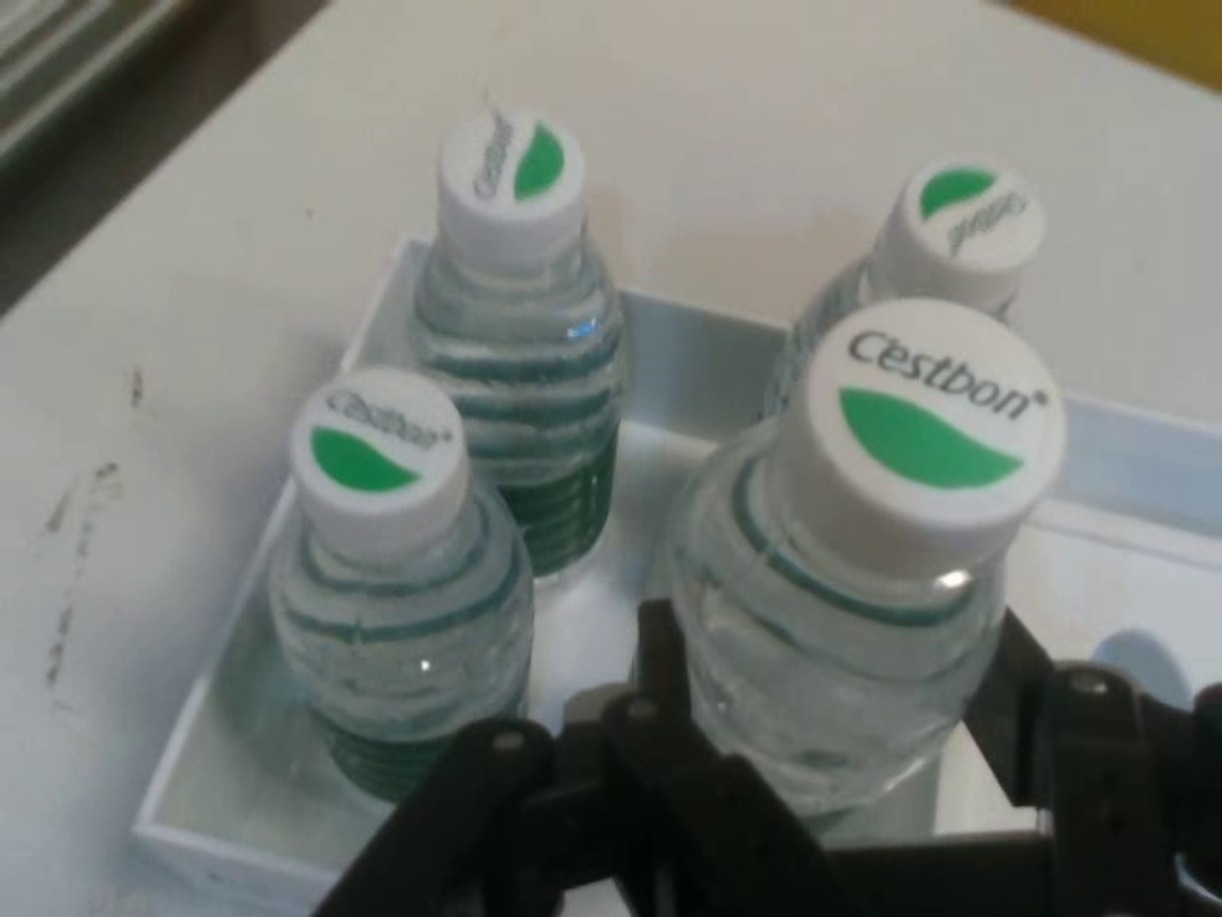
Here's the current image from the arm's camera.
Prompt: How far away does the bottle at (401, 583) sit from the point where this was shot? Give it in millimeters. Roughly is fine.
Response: About 227 mm

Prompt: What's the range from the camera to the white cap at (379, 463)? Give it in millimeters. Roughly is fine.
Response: About 208 mm

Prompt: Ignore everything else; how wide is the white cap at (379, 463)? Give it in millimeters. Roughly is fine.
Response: About 30 mm

